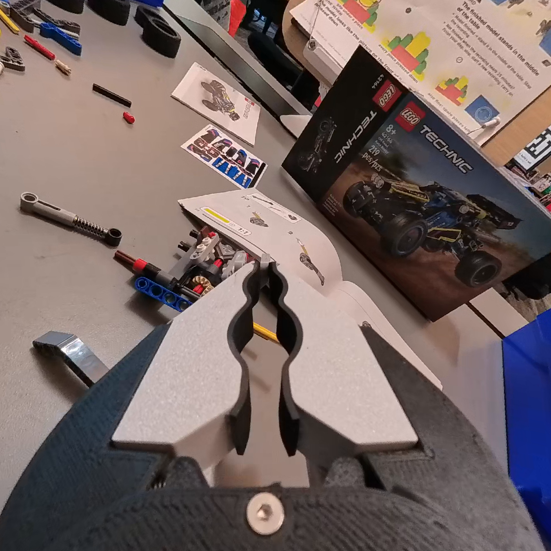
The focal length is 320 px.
distance camera point (304,295)
Answer: Around 108 mm
From this vantage point, how far off is point (399,221)?
Answer: Around 341 mm
How far does the camera sit from point (99,211)?
Answer: Around 199 mm
